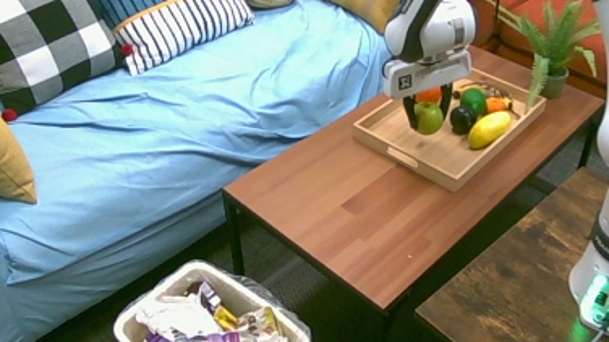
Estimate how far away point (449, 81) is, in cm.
138.6
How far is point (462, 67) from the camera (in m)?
1.382
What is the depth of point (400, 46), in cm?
117.0
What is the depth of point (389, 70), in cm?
132.8
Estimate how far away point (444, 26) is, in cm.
117.5
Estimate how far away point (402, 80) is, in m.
1.338
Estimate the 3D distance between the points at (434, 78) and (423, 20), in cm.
27.8
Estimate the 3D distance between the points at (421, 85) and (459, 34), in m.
0.196
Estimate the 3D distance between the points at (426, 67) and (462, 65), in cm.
9.4
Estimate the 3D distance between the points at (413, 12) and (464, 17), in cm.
12.2
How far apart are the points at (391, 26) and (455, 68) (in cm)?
25.1
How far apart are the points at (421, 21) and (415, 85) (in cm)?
26.1
